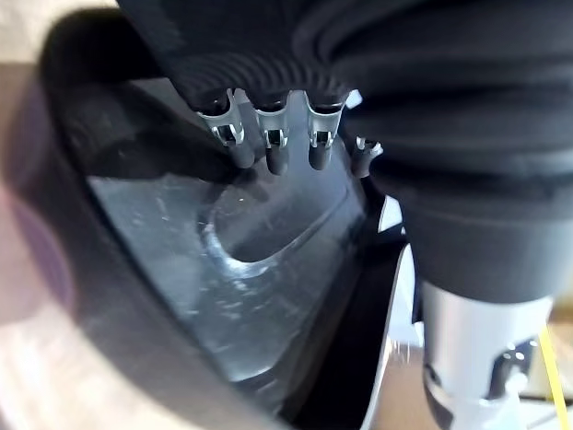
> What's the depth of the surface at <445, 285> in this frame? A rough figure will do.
64 mm
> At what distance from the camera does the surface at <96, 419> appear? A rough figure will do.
88 mm
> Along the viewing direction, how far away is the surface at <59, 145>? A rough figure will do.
87 mm
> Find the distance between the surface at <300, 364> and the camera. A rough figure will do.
152 mm
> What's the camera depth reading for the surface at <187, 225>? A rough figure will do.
123 mm
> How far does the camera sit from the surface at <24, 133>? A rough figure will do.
86 mm
